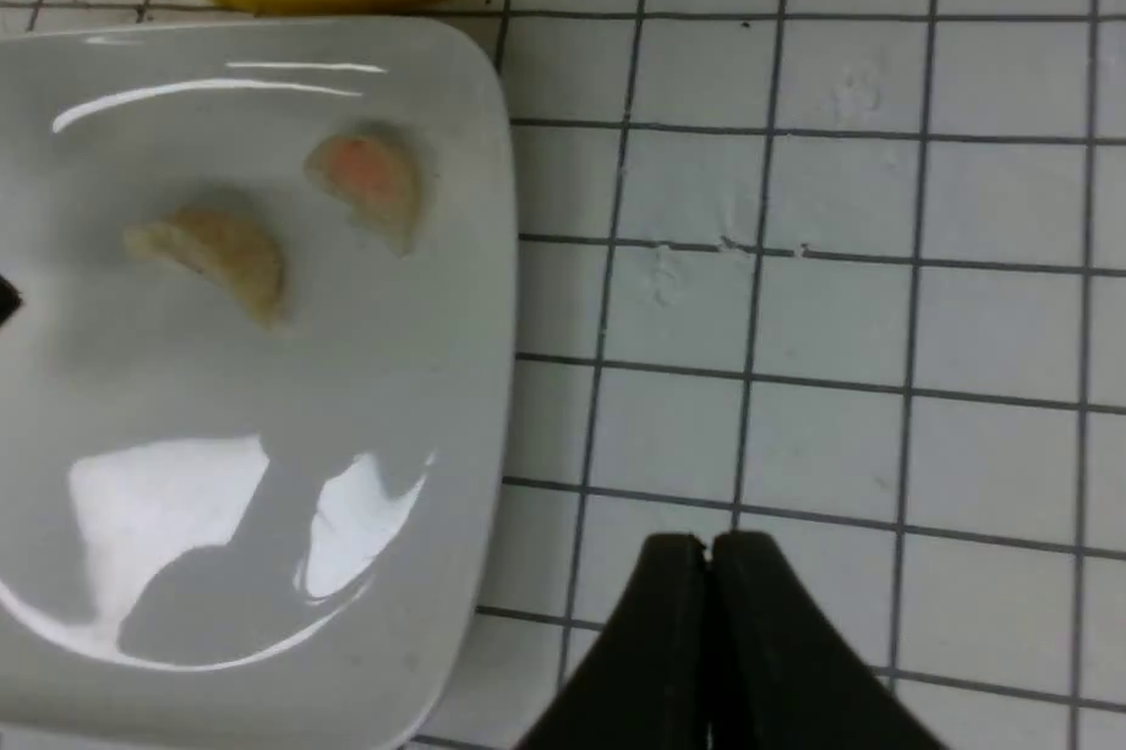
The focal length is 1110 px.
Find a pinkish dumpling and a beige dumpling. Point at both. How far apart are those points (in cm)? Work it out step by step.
Pinkish dumpling: pixel (366, 175), depth ≈ 34.6 cm
Beige dumpling: pixel (218, 248), depth ≈ 35.0 cm
Offset across the image ≈ 5.3 cm
Depth offset = 35.0 − 34.6 = 0.4 cm
Distance = √(offset across the image² + depth offset²) = √(5.3² + 0.4²) = 5.3 cm
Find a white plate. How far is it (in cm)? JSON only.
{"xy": [229, 603], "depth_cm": 34.4}
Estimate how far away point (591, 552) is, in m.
0.329
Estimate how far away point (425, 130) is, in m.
0.362
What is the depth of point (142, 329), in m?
0.371
